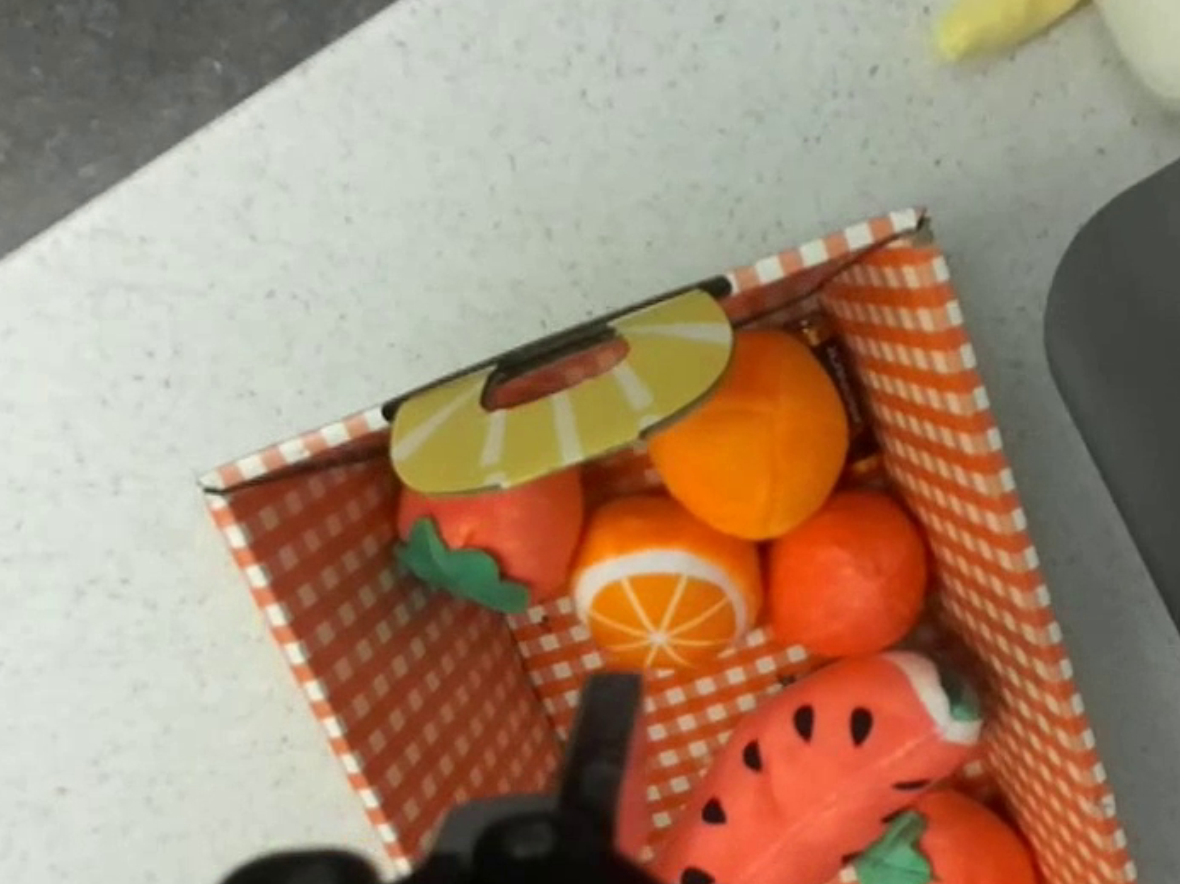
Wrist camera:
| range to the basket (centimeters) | 35.3 |
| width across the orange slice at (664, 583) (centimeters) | 5.4 |
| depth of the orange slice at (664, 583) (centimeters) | 34.9 |
